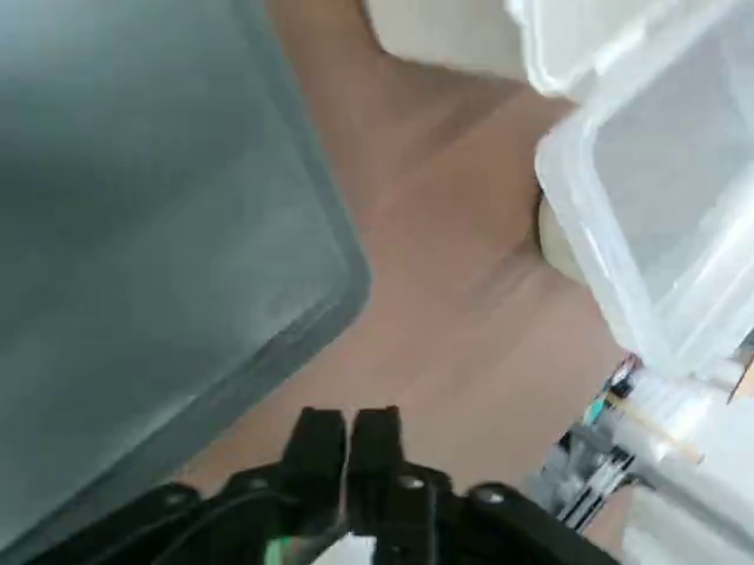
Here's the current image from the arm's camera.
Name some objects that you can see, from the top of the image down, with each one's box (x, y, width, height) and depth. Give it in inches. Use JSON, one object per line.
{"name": "dark gray tray", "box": [0, 0, 369, 563], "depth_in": 8.3}
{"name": "white plastic container", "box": [365, 0, 323, 99], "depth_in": 6.5}
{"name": "clear plastic container", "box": [507, 0, 179, 99], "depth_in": 6.8}

